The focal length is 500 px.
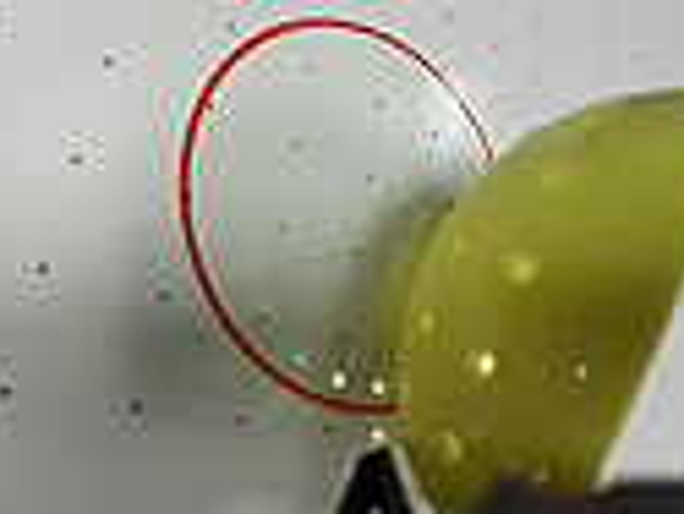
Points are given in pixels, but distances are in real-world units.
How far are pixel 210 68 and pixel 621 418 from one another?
0.418ft

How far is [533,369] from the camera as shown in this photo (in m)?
0.106

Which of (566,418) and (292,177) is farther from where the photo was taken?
(292,177)

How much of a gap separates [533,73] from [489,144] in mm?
49

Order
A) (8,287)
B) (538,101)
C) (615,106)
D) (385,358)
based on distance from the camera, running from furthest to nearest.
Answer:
(538,101) → (385,358) → (615,106) → (8,287)

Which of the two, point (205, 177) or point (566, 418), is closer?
point (566, 418)

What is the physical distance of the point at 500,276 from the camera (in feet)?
0.377

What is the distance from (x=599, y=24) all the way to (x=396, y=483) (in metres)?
0.241

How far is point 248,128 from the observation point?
13.6 centimetres

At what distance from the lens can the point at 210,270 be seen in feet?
0.410

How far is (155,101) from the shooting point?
123 mm

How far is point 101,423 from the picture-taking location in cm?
10.7

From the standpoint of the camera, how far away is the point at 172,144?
12.4cm

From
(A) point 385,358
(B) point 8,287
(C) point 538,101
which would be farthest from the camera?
(C) point 538,101

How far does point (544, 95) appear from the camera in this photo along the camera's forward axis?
0.214 metres

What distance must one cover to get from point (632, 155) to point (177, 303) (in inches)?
4.23

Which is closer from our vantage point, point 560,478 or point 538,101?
point 560,478

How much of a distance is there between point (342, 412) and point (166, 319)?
55 millimetres

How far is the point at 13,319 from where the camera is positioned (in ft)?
0.332

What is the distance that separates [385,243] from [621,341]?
2.96 inches

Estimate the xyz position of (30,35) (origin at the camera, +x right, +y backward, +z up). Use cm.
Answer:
(-6.9, -11.0, 4.9)

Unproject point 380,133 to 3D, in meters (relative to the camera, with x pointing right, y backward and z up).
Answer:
(0.012, -0.161, 0.040)

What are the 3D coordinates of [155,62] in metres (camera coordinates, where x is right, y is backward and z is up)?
(-0.046, -0.124, 0.049)
